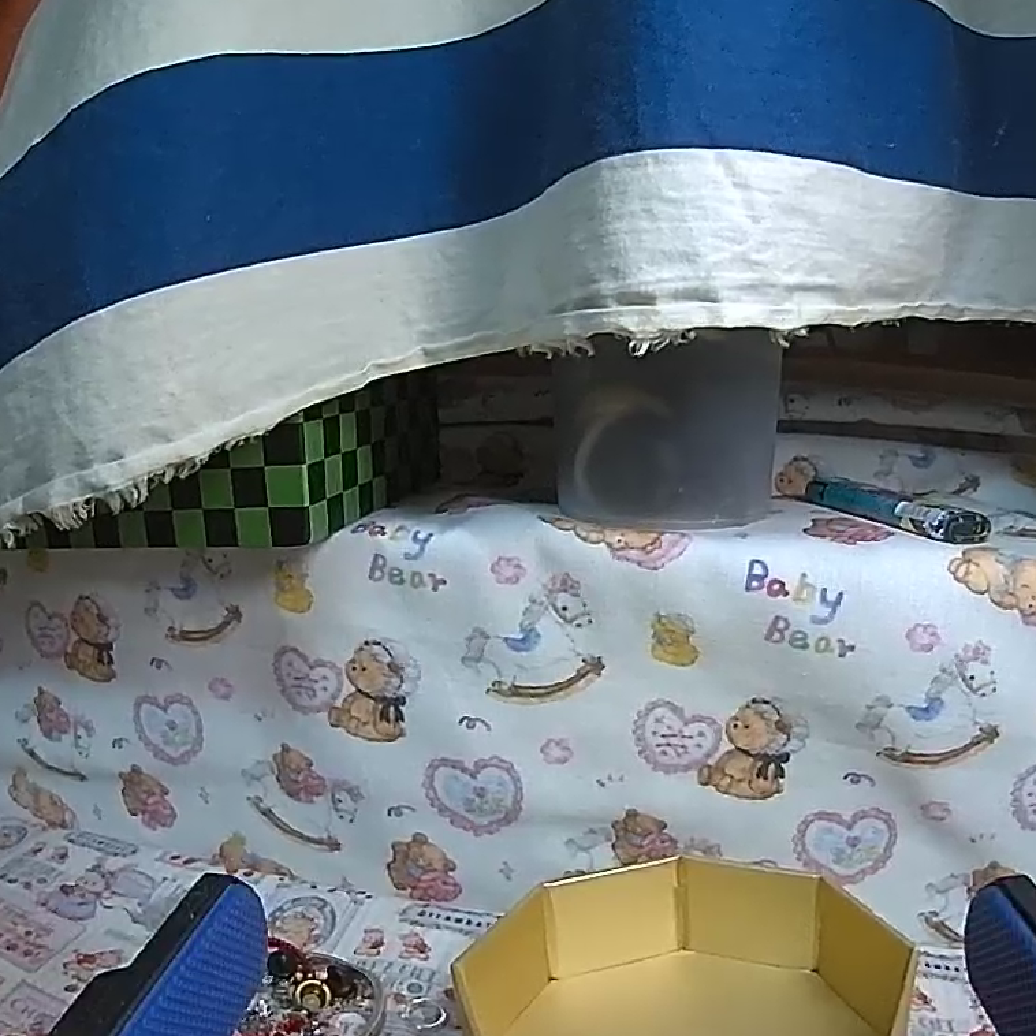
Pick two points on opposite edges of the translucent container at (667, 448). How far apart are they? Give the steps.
Real size: about 7.5 cm
Edges: (555, 435), (777, 428)
Apparent size = sqrt((777 - 555)^2 + (435 - 428)^2) = 222 px
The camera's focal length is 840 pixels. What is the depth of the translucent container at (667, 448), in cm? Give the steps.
Depth = focal length * real size / apparent size = 840 * 7.5 / 222 = 28.4 cm
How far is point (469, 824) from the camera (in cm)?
29.4
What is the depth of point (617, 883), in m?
0.264
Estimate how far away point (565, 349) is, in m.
0.210
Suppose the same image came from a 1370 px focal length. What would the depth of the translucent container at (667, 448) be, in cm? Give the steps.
Depth = focal length * real size / apparent size = 1370 * 7.5 / 222 = 46.3 cm
